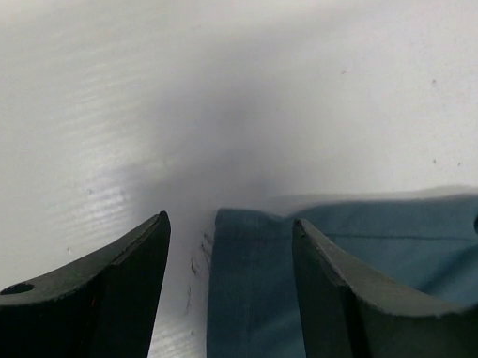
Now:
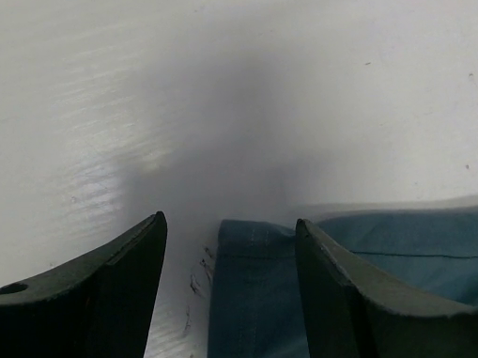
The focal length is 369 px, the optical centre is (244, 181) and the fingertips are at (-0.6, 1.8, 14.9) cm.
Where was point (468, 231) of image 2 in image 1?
[435, 216]
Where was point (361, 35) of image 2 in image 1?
[338, 49]
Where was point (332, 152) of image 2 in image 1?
[317, 152]
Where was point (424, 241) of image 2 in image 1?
[397, 224]
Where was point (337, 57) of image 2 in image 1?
[319, 69]
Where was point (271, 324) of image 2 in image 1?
[264, 301]
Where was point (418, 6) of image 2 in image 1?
[386, 23]
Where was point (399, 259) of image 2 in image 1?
[375, 241]
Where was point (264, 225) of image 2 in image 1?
[256, 212]
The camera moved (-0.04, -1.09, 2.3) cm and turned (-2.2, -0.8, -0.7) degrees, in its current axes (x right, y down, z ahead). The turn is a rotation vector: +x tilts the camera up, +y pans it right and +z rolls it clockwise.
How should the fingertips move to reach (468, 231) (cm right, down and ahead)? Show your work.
Match in image 1: (435, 216)
Lens distortion: small
Corrected for the turn = (435, 216) rotated by (2.2, 0.8, 0.7) degrees = (441, 204)
Shift in x = 441 − 468 = -27 px
Pixels from centre = 441 − 244 = 197 px
Depth = (focal length × move right − pixels from centre × move ahead) / shift = (369 × (-0.04) − 197 × 2.3) / (-27) = (-14.76 − 453.1) / (-27) = -467.86 / (-27) = 17.3 cm
Right of the camera = (x − centre x) × depth / focal length = (468 − 244) × 17.3 / 369 = 10.5 cm
Down from the camera = (y − centre y) × depth / focal length = (231 − 181) × 17.3 / 369 = 2.3 cm
Offset = (right, down, depth) − fingertips = (10.5, 2.3, 17.3) − (-0.6, 1.8, 14.9) = (11.1, 0.5, 2.4) cm
Between the fingers? no
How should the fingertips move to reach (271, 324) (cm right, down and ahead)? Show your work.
Match in image 1: (264, 301)
Lens distortion: small
Corrected for the turn = (264, 301) rotated by (2.2, 0.8, 0.7) degrees = (268, 286)
Shift in y = 286 − 324 = -38 px
Pixels from centre = 286 − 181 = 105 px
Depth = (focal length × move down − pixels from centre × move ahead) / shift = (369 × (-1.09) − 105 × 2.3) / (-38) = (-402.21 − 241.5) / (-38) = -643.71 / (-38) = 16.9 cm
Right of the camera = (x − centre x) × depth / focal length = (271 − 244) × 16.9 / 369 = 1.2 cm
Down from the camera = (y − centre y) × depth / focal length = (324 − 181) × 16.9 / 369 = 6.5 cm
Offset = (right, down, depth) − fingertips = (1.2, 6.5, 16.9) − (-0.6, 1.8, 14.9) = (1.8, 4.7, 2.0) cm
Between the fingers? no
